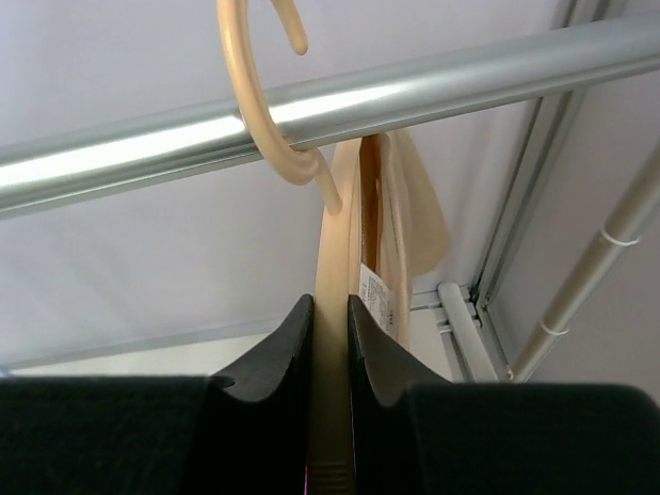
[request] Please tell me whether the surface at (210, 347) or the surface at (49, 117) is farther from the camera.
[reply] The surface at (210, 347), it's more distant.
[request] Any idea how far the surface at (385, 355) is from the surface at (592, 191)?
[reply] About 14.3 inches.
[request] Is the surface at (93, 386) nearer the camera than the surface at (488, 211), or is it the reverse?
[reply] The nearer one is the surface at (93, 386).
